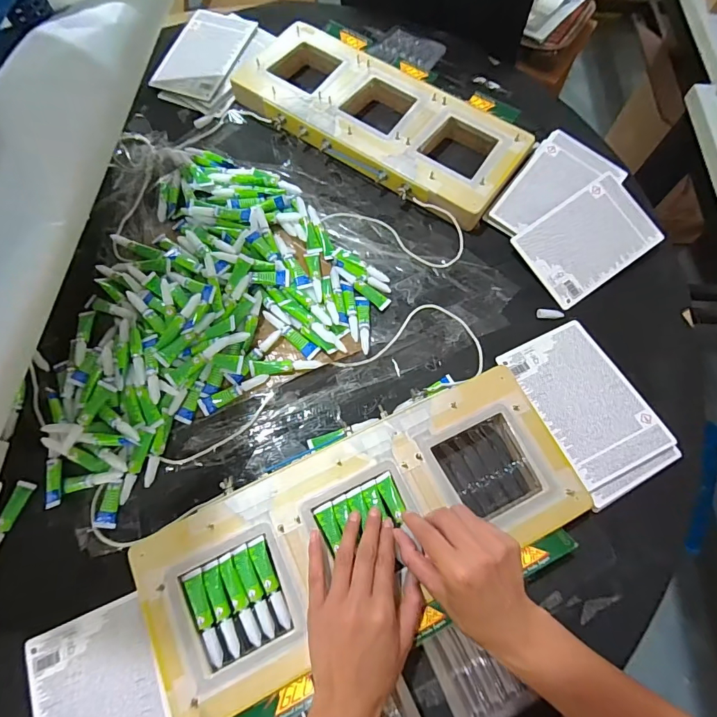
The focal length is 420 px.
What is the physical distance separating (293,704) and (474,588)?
189 millimetres

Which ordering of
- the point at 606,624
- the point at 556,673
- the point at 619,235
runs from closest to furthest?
the point at 556,673 → the point at 606,624 → the point at 619,235

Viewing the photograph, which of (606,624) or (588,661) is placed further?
(606,624)

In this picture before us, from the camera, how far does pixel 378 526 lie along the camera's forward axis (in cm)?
39.2

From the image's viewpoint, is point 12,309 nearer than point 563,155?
Yes

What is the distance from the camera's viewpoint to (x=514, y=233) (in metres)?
0.551

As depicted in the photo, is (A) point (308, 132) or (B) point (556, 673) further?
(A) point (308, 132)

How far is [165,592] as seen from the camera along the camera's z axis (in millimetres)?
385

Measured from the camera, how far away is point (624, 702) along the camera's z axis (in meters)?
0.306

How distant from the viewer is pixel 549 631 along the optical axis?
33.5 cm

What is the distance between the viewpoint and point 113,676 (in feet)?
1.287

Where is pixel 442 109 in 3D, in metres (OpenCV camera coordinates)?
(0.120, -0.355, 0.596)

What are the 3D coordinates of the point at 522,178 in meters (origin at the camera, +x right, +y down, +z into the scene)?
(0.224, -0.247, 0.573)

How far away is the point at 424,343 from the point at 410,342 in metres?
0.017

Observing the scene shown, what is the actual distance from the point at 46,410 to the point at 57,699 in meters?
0.278

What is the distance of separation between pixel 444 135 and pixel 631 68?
173.1 centimetres

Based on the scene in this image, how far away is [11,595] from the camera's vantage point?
1.397 ft

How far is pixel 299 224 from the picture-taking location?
548 millimetres

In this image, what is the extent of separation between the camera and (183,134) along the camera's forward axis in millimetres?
627

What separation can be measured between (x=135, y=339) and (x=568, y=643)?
1.685ft

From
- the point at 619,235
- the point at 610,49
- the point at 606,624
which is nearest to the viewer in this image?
the point at 606,624

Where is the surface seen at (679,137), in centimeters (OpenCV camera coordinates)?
(57.4, -39.5, 74.8)

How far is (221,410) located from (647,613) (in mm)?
489
